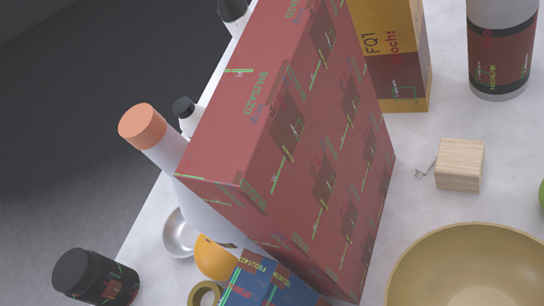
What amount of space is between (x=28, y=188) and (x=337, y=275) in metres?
1.92

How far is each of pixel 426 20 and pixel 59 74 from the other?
223.6cm

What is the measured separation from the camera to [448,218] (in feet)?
1.55

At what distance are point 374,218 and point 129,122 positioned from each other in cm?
30.1

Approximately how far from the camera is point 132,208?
1.57 meters

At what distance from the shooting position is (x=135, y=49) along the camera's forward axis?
85.00 inches

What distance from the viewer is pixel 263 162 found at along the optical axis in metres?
0.25

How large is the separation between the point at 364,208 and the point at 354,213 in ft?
0.10

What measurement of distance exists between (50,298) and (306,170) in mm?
1541

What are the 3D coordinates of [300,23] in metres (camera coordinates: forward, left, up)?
(0.285, -0.019, 0.088)

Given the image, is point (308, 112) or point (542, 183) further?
point (542, 183)

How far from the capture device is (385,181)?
1.651ft

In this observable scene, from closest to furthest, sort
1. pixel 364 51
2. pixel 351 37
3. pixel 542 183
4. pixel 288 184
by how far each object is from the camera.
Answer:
pixel 288 184, pixel 351 37, pixel 542 183, pixel 364 51

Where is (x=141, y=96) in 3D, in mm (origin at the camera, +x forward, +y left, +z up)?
(1922, 602, 259)

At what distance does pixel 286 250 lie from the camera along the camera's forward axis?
338 mm

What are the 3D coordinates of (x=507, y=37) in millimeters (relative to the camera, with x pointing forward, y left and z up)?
(434, -245, 121)

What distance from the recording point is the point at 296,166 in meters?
0.29

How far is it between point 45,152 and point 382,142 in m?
1.95

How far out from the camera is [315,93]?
0.31 meters

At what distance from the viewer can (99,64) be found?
2229mm

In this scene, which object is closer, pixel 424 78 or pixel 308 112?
pixel 308 112

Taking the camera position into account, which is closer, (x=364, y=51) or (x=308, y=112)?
(x=308, y=112)

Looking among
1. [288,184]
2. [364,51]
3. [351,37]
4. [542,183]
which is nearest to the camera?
[288,184]
